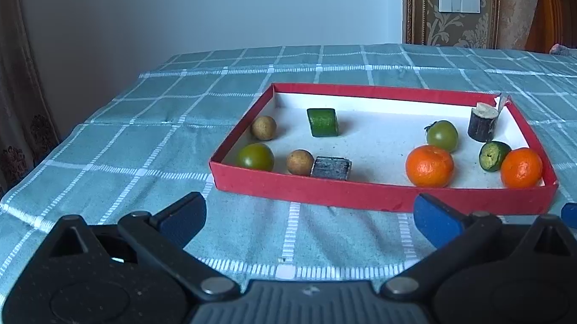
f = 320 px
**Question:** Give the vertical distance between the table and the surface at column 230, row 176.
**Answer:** about 2.3 cm

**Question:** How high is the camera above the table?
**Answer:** about 19.1 cm

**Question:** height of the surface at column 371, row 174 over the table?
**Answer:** about 0.0 cm

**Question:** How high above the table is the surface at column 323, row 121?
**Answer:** about 2.7 cm

